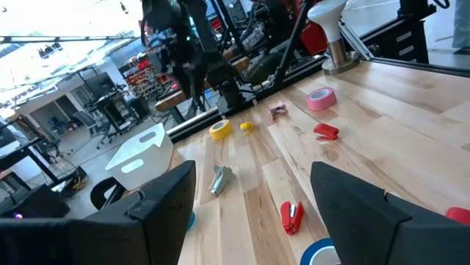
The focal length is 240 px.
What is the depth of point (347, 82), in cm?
56.6
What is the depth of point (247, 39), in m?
1.761
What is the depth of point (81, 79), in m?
4.468
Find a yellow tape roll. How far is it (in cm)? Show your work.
Position in the image: (221, 129)
Edge pixels: (211, 135), (230, 124)
Apparent size = √((230 − 211)² + (135 − 124)²) = 22 px
Actual size ≈ 5.7 cm
Distance from the camera = focal length × actual size ÷ apparent size = 240 × 5.7 ÷ 22 = 62.2 cm
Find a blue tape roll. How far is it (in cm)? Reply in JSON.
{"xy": [324, 243], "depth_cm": 22.9}
